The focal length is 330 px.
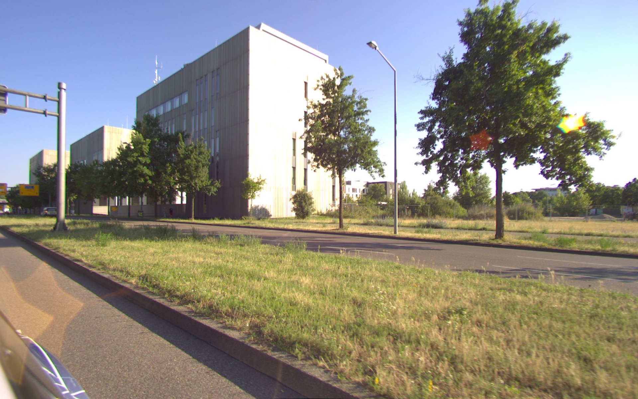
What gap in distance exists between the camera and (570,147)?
12.7 meters

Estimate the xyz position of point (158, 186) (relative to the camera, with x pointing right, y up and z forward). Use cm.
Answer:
(-1895, 137, 4035)

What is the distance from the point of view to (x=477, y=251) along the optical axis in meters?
13.3

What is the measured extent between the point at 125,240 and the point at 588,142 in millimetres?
17973

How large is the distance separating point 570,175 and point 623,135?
2630 mm

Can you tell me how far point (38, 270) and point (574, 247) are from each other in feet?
58.2

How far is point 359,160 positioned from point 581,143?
439 inches

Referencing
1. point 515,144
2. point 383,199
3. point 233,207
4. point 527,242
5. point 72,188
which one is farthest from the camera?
point 72,188

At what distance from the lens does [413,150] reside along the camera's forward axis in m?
19.2

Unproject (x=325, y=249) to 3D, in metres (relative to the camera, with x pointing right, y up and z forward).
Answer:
(0.45, -1.93, 12.94)

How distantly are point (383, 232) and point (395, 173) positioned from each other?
4.83m

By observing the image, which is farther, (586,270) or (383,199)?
(383,199)

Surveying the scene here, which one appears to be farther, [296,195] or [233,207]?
[296,195]

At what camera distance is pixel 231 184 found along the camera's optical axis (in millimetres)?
43178

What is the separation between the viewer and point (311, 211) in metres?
41.3

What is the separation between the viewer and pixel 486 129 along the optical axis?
15.6 metres

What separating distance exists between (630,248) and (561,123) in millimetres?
6358

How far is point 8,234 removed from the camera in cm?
1719

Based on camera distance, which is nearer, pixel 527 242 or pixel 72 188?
pixel 527 242

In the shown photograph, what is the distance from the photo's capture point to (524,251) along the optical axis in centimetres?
1338

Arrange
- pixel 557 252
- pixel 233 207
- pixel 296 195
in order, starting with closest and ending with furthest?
pixel 557 252
pixel 233 207
pixel 296 195

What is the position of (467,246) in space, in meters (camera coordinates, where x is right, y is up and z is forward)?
(6.96, -2.14, 15.06)

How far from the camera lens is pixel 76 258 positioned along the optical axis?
26.4 feet
